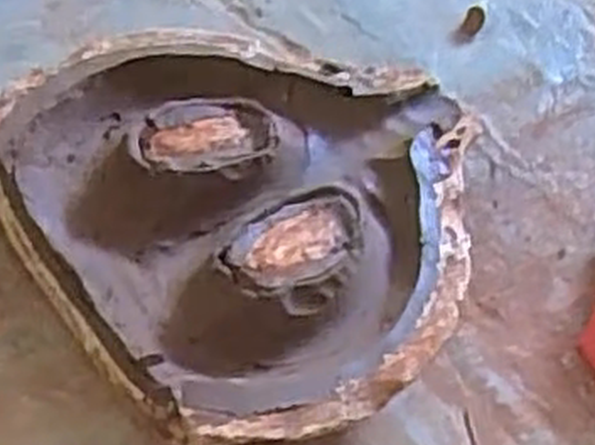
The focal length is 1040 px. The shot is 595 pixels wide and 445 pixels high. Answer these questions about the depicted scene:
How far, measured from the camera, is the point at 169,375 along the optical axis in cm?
49.8

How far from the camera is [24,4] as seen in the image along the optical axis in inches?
28.57

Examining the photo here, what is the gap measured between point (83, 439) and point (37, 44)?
291 mm

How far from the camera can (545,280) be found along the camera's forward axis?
0.607 m

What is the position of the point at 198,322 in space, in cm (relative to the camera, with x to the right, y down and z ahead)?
(-5.0, 5.0, 52.1)

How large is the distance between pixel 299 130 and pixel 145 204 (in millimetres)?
107

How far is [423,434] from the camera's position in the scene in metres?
0.545

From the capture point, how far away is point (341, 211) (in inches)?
22.05

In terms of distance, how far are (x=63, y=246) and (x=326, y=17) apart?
0.878ft

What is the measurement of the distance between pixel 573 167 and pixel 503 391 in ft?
0.552

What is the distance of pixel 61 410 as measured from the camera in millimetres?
541

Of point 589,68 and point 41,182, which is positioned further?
point 589,68

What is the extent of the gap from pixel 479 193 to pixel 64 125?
0.826ft

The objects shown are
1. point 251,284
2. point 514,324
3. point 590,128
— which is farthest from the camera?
point 590,128

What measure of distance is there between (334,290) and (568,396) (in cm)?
14.5

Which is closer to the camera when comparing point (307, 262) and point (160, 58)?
point (307, 262)

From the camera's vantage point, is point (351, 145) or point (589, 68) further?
point (589, 68)

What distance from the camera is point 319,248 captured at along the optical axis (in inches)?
21.35

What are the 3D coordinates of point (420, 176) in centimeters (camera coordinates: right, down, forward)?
(6.9, -2.6, 58.8)

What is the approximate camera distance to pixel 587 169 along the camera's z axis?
657 mm

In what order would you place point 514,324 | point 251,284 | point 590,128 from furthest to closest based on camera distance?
point 590,128 > point 514,324 > point 251,284

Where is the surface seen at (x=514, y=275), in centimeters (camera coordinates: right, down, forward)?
(12.7, 3.1, 61.0)

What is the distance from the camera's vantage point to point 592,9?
0.740 meters
